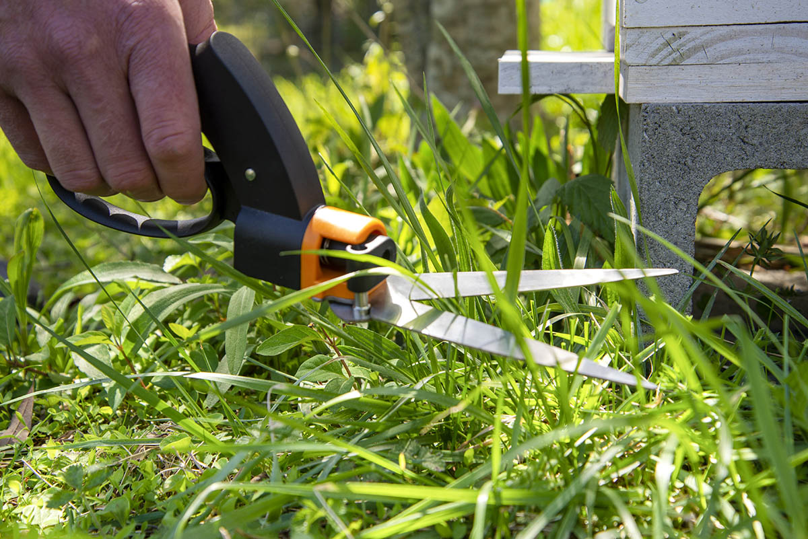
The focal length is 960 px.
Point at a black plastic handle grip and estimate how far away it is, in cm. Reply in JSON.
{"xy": [239, 148], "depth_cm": 47.7}
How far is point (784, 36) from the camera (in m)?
0.520
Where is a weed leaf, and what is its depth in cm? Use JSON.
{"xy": [590, 202], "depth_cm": 60.9}
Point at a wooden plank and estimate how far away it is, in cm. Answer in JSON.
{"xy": [558, 73], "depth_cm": 62.6}
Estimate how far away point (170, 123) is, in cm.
46.7
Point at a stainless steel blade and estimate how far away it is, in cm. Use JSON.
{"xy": [477, 336], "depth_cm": 43.3}
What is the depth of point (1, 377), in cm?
57.1
